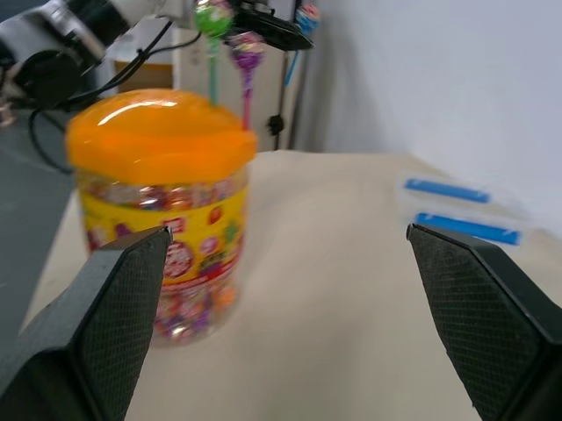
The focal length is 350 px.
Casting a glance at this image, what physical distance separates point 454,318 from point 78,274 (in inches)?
3.19

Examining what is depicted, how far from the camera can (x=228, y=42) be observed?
0.26 metres

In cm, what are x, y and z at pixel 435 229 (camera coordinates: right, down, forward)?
(4.3, 0.5, 9.4)

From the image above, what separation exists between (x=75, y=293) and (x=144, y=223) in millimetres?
186

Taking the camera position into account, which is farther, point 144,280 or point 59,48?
point 59,48

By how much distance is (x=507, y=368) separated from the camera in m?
0.06

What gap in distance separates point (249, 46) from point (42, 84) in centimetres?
19.6

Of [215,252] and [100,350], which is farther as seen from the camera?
[215,252]

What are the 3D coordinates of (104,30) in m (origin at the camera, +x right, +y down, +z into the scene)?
(-0.160, -0.167, 0.318)

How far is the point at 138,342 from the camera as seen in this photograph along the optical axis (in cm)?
7.6

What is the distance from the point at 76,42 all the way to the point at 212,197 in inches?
8.02

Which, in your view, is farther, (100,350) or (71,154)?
(71,154)

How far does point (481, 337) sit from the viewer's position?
2.68 inches

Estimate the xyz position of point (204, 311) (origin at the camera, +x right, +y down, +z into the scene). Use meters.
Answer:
(-0.065, 0.092, 0.311)

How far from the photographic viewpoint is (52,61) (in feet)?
0.99

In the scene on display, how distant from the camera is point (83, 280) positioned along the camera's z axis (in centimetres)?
6.6

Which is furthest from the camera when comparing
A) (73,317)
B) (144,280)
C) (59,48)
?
(59,48)

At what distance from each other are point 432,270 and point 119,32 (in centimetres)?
36.2

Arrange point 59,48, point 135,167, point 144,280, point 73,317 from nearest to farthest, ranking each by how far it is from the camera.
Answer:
point 73,317 < point 144,280 < point 135,167 < point 59,48

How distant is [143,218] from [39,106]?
0.573 ft

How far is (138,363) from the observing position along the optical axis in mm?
76

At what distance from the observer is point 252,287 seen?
1.267 ft

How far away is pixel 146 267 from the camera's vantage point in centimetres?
8.3
